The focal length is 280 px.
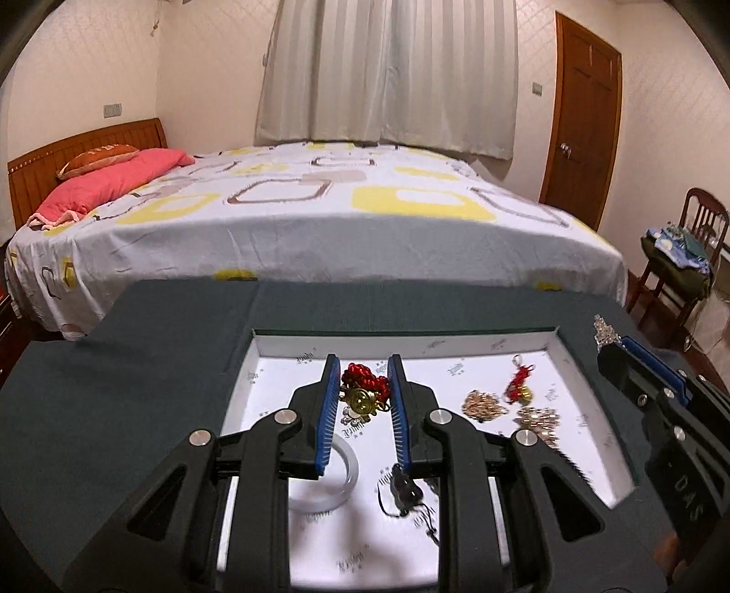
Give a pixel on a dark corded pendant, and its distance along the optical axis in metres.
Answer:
(405, 492), 0.155 metres

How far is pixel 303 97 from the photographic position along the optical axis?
1.384 m

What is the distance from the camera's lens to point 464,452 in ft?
0.202

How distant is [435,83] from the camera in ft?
4.258

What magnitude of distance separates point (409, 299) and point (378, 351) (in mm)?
144

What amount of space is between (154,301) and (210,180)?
0.549m

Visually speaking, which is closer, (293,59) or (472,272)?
(472,272)

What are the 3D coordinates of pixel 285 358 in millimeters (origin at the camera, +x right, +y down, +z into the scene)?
(-78, 62, 264)

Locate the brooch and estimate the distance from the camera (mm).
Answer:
[604,330], 119 mm

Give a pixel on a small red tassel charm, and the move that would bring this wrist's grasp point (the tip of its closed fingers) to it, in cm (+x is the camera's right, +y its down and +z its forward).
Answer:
(518, 386), offset (14.7, 5.2, 10.0)

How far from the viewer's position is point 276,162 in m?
0.964

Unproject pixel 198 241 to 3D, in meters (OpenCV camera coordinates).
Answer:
(-0.291, -0.094, 0.425)

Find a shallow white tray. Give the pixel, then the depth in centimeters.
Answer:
(449, 372), 25.8 centimeters

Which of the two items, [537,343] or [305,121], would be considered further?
[305,121]

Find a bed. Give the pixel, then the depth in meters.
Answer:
[319, 219], 0.422 meters

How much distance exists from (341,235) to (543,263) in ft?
1.194

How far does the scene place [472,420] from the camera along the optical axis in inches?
8.35

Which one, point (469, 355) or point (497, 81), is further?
point (497, 81)

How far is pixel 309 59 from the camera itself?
123.5cm

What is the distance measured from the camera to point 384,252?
0.432 m

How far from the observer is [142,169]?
870 mm

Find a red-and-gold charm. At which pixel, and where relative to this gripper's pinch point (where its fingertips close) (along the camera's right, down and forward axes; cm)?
(362, 392), offset (-0.1, 0.6, -1.7)

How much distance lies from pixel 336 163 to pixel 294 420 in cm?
97.2
